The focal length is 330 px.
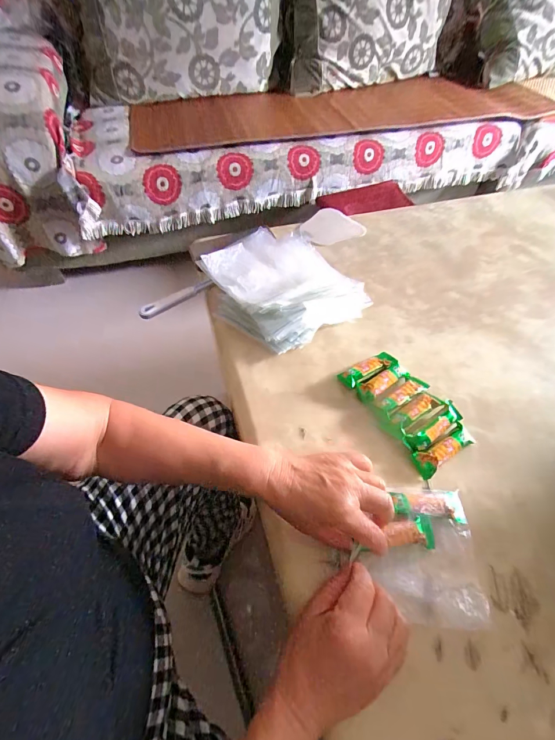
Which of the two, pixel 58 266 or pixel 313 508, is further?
pixel 58 266

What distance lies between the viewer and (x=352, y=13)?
115.8 cm

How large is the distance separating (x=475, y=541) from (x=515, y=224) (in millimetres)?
661

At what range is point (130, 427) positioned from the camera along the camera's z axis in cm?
34.0

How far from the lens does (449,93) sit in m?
1.486

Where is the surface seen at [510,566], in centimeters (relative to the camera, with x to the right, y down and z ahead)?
(23.8, 20.0, 33.9)

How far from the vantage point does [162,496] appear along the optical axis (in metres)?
0.444

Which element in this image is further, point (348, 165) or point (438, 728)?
point (348, 165)

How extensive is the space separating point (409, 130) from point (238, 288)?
3.562 feet

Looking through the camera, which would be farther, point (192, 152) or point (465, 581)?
point (192, 152)

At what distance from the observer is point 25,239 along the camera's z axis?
3.364ft

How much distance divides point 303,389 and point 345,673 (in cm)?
29.9

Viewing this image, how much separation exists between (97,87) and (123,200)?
0.548m

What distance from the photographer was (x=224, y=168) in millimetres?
1070

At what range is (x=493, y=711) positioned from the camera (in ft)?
0.921

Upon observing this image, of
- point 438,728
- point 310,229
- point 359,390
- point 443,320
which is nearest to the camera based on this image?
point 438,728

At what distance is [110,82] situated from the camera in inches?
47.39

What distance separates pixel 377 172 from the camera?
1210mm

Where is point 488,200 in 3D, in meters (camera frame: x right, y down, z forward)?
(0.478, -0.383, 0.754)

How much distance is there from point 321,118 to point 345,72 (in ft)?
1.322

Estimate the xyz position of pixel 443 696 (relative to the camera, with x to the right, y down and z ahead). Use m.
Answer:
(0.142, 0.280, 0.286)

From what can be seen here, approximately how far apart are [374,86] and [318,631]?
1808 millimetres

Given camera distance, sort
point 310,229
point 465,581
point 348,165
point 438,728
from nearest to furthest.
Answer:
point 438,728
point 465,581
point 310,229
point 348,165
